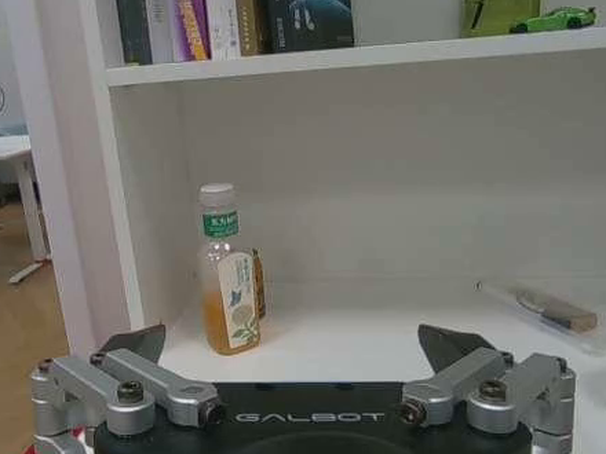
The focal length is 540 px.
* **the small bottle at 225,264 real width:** 62 millimeters.
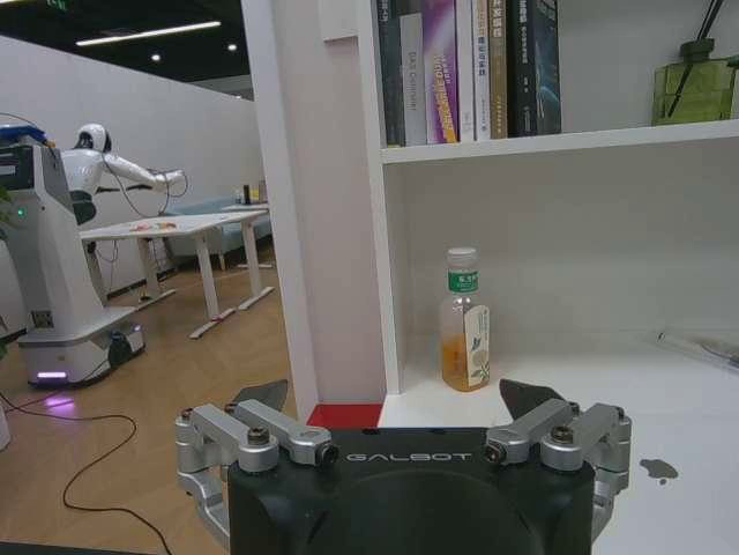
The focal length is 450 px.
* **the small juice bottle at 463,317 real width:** 66 millimeters.
